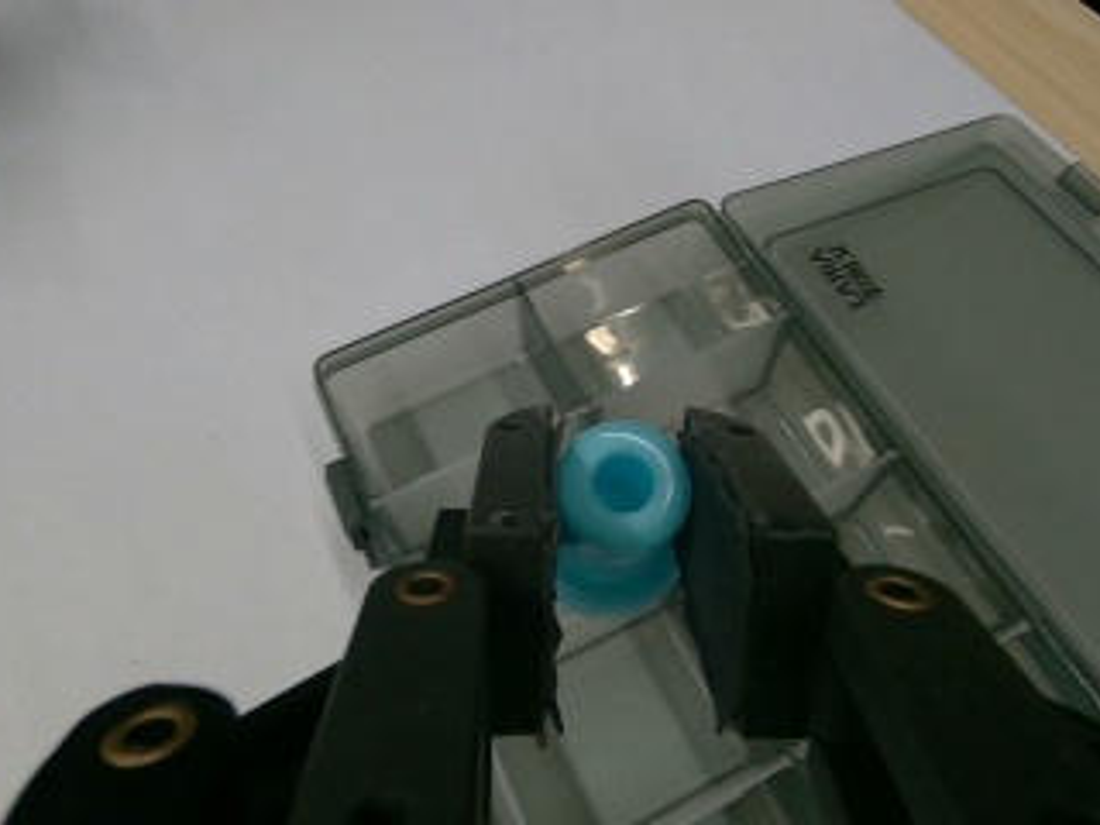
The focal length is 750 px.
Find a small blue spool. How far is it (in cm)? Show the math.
Location: (620, 465)
Edges: (623, 421), (623, 610)
Apparent size = 610 - 421 = 189 px
True size ~ 2.5 cm
Distance = focal length * true size / apparent size = 750 * 2.5 / 189 = 9.9 cm
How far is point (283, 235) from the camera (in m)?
0.290
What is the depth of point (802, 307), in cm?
21.8
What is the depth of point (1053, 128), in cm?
30.4
